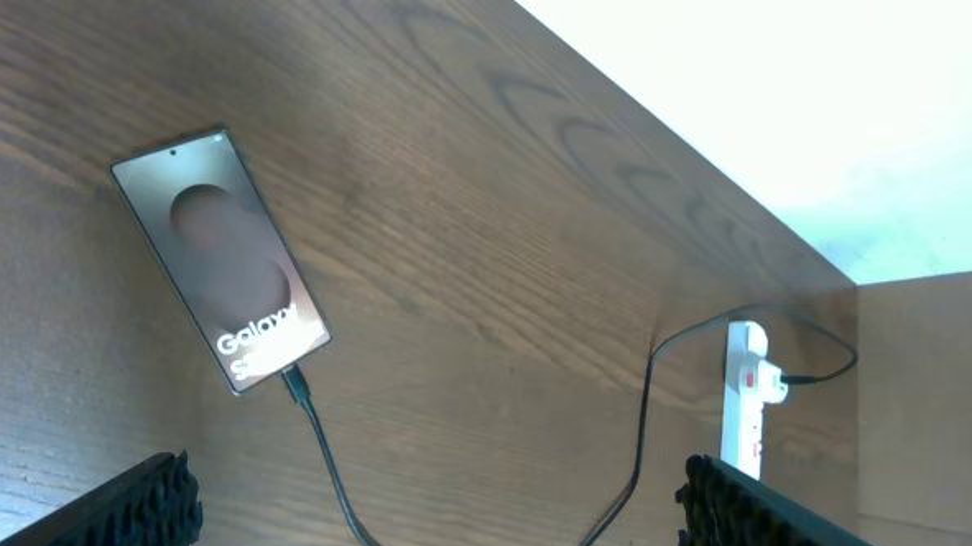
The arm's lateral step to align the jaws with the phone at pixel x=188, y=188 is 17 cm left.
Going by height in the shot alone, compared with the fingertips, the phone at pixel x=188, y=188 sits higher.
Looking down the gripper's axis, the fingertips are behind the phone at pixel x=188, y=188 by 27 cm.
